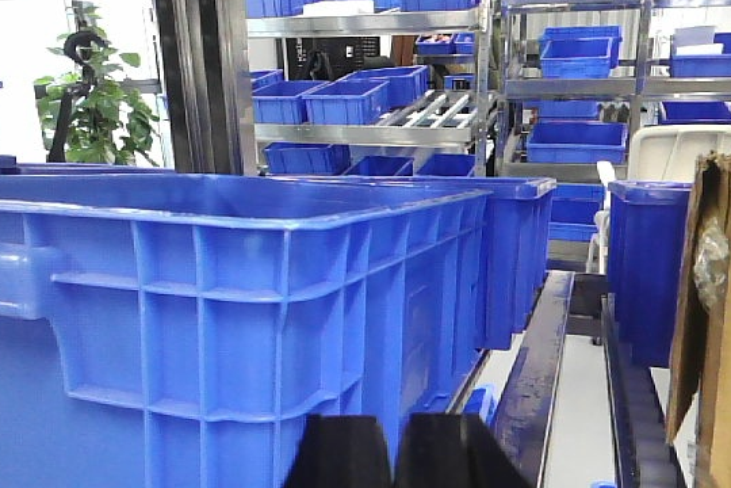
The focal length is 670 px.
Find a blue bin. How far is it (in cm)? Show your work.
Position in the image: (649, 209)
Edges: (646, 365), (649, 182)
Apparent size = √((649 − 646)² + (365 − 182)²) = 183 px
Real size ≈ 17.2 cm
Distance = focal length × real size ÷ apparent size = 670 × 17.2 ÷ 183 = 63.0 cm
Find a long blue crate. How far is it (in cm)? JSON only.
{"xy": [157, 324], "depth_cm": 27.2}
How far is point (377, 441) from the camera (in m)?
0.105
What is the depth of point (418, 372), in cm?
46.0
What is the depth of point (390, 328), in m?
0.373
